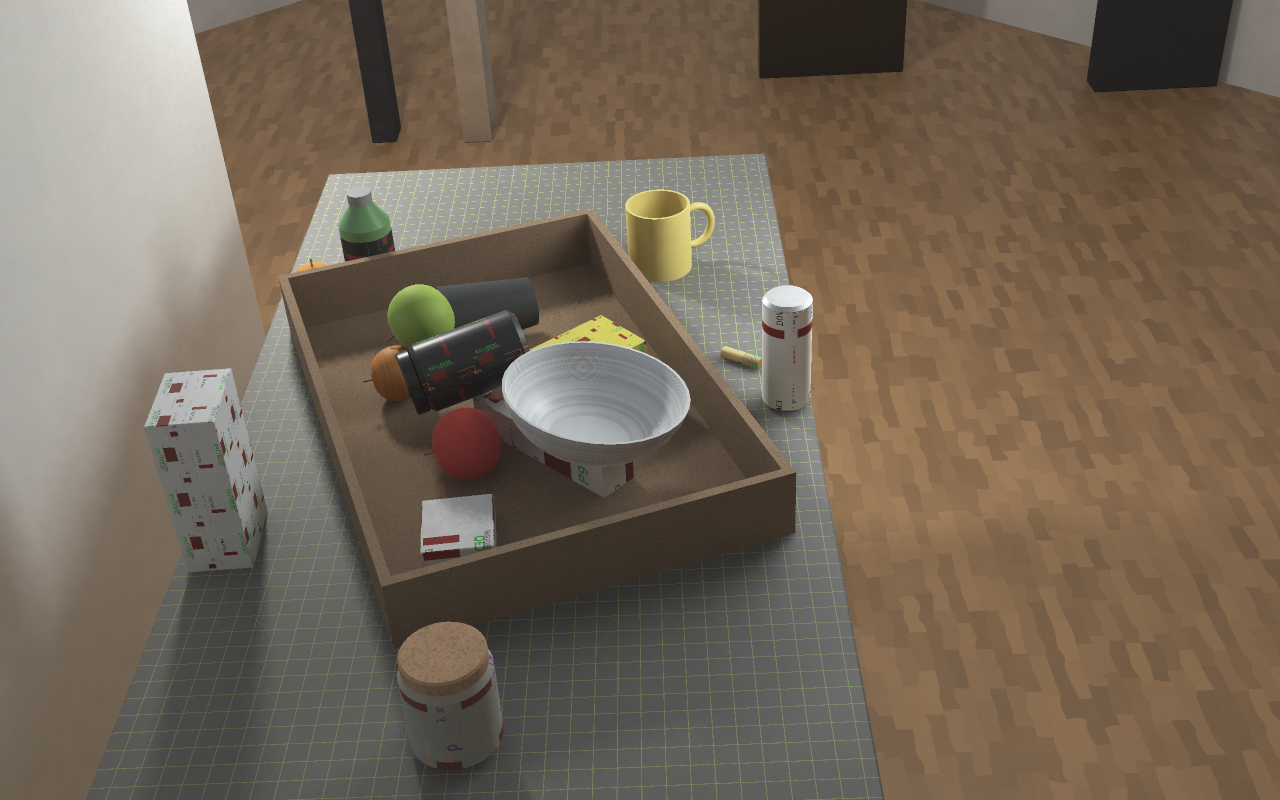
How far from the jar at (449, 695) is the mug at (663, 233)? 0.8 m
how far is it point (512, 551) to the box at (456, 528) 0.1 m
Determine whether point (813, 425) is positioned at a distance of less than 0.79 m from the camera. No
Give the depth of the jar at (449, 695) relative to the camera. 1.1 m
